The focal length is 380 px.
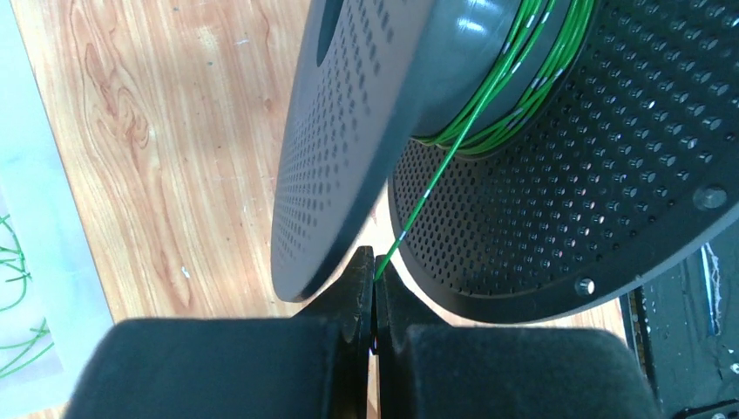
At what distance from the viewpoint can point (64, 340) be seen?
0.758 ft

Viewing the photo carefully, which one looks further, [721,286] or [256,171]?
[721,286]

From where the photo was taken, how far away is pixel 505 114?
0.118 m

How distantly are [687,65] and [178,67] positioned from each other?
1.003ft

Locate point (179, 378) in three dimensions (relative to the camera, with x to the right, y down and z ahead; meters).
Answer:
(-0.016, 0.014, 0.031)

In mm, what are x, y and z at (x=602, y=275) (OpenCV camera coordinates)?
(54, 15, 88)

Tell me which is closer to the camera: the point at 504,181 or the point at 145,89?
the point at 504,181

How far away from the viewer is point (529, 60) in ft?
0.348

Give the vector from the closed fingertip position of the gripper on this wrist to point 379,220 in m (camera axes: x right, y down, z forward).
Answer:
(0.003, -0.013, 0.157)

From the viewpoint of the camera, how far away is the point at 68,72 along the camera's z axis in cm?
27.1

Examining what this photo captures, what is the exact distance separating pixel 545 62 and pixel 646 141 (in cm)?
3.7

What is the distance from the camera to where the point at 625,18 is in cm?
9.1

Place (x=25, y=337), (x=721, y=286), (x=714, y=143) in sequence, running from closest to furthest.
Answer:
(x=714, y=143) → (x=25, y=337) → (x=721, y=286)

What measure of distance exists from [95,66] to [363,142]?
30.7cm

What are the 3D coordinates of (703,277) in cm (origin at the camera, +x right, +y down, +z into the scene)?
(30.2, 5.9, 34.3)

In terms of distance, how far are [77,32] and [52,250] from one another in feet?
0.521

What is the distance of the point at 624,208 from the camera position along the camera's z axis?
8.5 centimetres

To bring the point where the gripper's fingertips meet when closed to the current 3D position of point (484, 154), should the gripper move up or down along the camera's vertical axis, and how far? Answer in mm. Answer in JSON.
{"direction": "up", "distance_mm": 39}

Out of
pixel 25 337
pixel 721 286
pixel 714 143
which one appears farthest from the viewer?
pixel 721 286

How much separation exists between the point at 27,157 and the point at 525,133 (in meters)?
0.301

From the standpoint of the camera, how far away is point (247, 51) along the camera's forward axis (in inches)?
11.29

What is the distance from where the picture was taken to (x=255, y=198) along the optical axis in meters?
0.293

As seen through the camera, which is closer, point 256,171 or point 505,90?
point 505,90

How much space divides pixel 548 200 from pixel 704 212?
3.6 cm

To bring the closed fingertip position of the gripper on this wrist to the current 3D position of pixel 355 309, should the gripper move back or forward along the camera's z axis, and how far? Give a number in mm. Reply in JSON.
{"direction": "back", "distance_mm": 61}

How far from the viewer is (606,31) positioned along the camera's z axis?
0.308 ft

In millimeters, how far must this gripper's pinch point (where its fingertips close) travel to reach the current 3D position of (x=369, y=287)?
44
